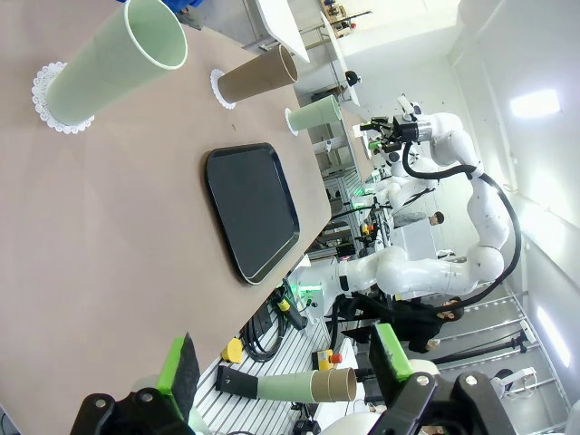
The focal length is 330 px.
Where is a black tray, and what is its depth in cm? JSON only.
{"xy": [255, 208], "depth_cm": 68.9}
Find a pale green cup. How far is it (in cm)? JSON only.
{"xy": [323, 112], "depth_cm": 99.9}
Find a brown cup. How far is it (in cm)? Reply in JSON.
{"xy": [268, 72], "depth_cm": 59.9}
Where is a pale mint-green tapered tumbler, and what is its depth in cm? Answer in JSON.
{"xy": [125, 50], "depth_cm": 22.4}
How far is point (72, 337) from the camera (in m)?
0.27
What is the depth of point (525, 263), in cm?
360.5
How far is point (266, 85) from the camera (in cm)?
62.7
